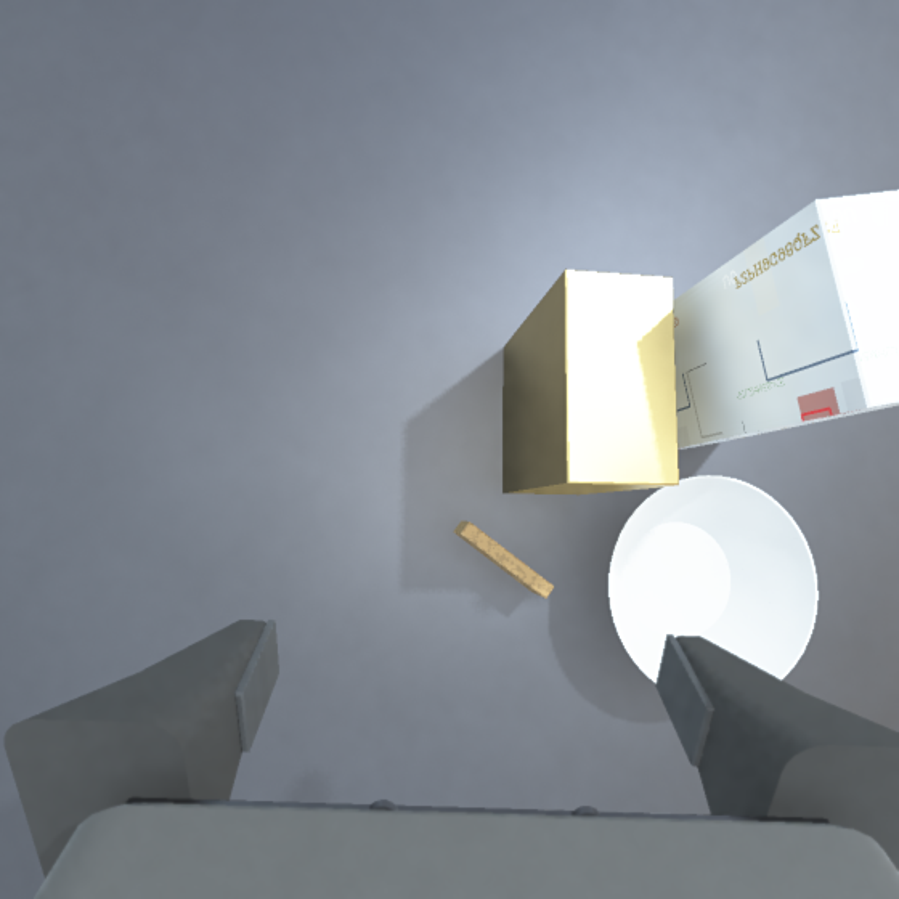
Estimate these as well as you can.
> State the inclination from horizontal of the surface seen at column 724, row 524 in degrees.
55
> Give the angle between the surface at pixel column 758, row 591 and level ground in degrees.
55
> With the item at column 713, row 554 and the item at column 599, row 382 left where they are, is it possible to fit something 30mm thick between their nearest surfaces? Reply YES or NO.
NO.
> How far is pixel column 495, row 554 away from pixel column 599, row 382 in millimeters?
117
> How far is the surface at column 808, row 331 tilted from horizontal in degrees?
90
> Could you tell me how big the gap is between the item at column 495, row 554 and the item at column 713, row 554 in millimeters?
29
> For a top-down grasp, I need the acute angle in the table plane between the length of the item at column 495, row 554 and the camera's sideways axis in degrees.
37
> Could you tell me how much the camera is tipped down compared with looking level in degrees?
80
